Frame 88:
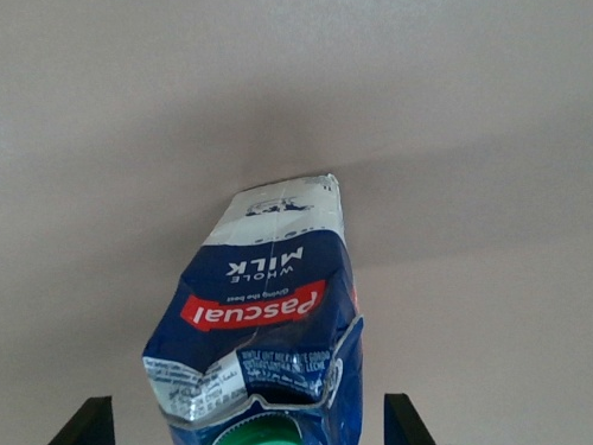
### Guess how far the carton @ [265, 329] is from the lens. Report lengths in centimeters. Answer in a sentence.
Along the camera's viewing axis, the carton @ [265, 329] is 15.4 centimetres out.

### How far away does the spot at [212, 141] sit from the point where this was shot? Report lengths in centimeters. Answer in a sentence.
From the look of it, the spot at [212, 141] is 31.6 centimetres from the camera.

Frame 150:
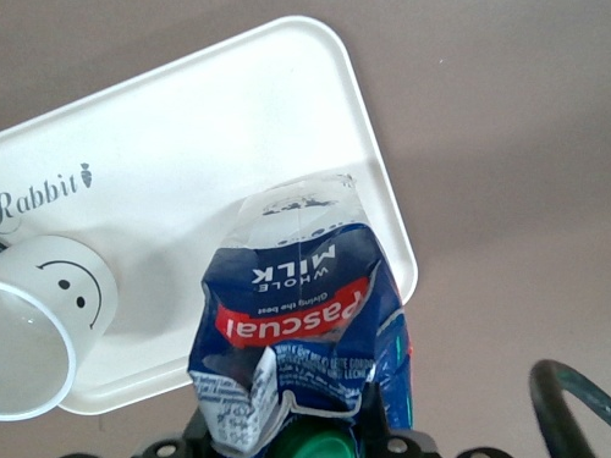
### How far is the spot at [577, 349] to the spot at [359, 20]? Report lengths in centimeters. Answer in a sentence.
The actual distance between the spot at [577, 349] and the spot at [359, 20] is close to 31.6 centimetres.

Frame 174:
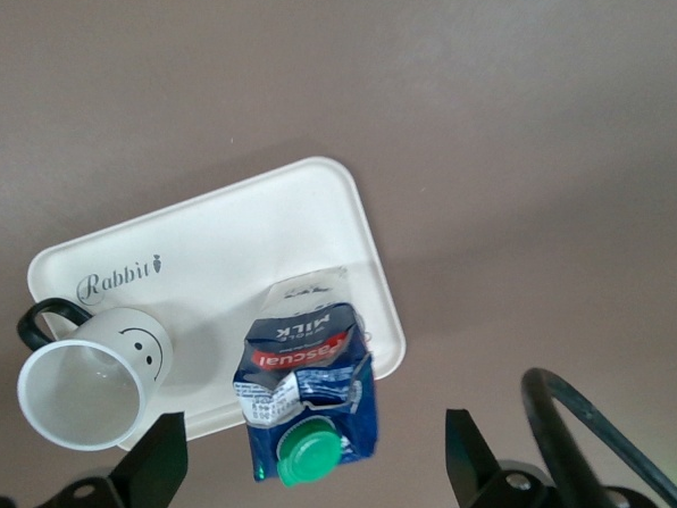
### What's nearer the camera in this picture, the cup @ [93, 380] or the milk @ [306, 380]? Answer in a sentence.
The cup @ [93, 380] and the milk @ [306, 380] differ in depth, and the closer of them is the milk.

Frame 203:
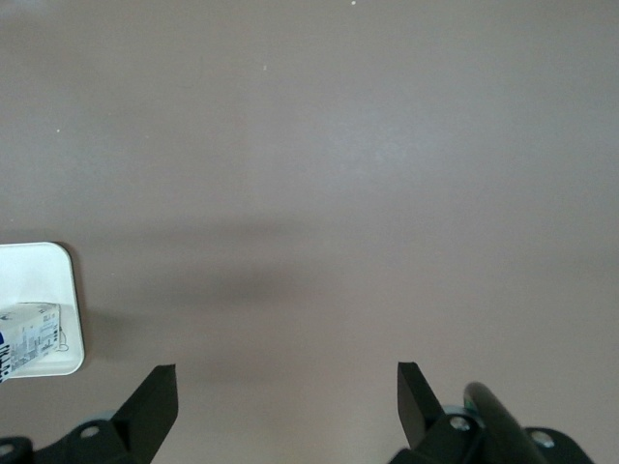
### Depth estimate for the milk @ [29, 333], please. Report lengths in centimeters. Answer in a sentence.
In camera coordinates, the milk @ [29, 333] has a depth of 53.9 centimetres.

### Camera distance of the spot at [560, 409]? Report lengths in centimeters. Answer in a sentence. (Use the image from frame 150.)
The range from the camera to the spot at [560, 409] is 9.6 centimetres.

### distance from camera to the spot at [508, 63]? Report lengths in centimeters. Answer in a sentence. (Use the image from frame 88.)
The image puts the spot at [508, 63] at a depth of 29.6 centimetres.

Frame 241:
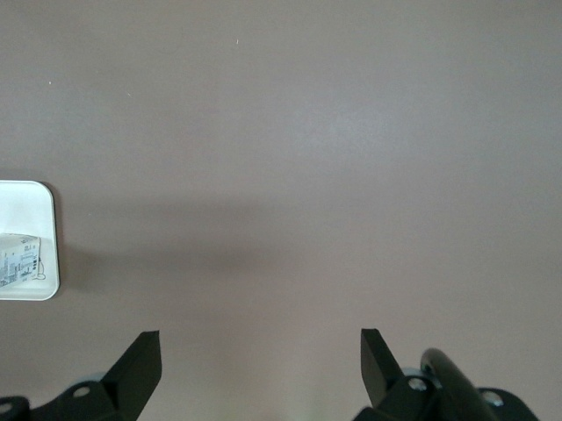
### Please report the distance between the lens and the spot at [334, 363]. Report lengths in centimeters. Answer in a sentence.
The camera is separated from the spot at [334, 363] by 64.9 centimetres.

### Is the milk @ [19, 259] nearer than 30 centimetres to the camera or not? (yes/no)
no

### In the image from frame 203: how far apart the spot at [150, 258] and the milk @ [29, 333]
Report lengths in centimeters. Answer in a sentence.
The distance of the spot at [150, 258] from the milk @ [29, 333] is about 19.6 centimetres.

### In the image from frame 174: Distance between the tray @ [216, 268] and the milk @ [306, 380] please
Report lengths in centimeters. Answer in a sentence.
As the crow flies, the tray @ [216, 268] to the milk @ [306, 380] is 20.8 centimetres.

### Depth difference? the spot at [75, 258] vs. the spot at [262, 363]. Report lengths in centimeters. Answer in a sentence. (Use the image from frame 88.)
Depth-wise, the spot at [75, 258] exceeds the spot at [262, 363] by 20.7 centimetres.

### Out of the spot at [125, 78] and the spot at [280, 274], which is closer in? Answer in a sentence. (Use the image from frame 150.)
Of the spot at [125, 78] and the spot at [280, 274], the shallower in depth is the spot at [280, 274].

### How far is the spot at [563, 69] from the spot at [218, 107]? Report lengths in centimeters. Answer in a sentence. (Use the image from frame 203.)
The vector from the spot at [563, 69] to the spot at [218, 107] has a length of 51.2 centimetres.

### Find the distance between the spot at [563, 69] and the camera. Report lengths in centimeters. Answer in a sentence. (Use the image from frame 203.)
From the lens, the spot at [563, 69] is about 54.5 centimetres away.

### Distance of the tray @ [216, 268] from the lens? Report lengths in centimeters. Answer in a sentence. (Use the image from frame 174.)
Relative to the camera, the tray @ [216, 268] sits at a depth of 40.0 centimetres.

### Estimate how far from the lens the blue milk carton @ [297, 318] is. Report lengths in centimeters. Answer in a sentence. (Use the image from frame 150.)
Relative to the camera, the blue milk carton @ [297, 318] sits at a depth of 14.2 centimetres.

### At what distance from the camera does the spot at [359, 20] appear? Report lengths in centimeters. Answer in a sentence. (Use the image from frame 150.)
From the look of it, the spot at [359, 20] is 30.0 centimetres from the camera.

